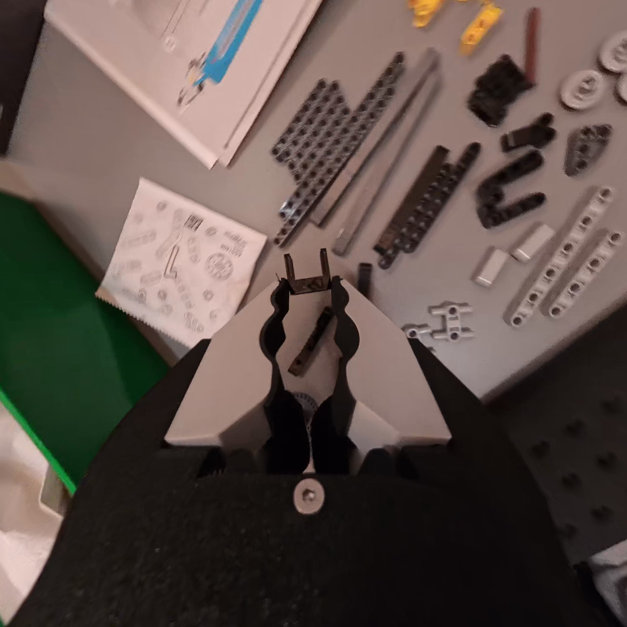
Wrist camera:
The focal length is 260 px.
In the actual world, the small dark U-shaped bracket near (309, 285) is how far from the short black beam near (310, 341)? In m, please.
About 0.050 m

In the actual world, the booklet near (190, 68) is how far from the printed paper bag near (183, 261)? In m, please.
About 0.134 m

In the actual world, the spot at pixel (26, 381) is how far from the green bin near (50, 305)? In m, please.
About 0.063 m

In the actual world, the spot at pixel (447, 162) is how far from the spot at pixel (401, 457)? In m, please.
About 0.172 m

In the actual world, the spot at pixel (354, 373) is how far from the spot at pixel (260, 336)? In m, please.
About 0.036 m

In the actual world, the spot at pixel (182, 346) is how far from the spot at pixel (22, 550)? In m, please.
About 0.193 m

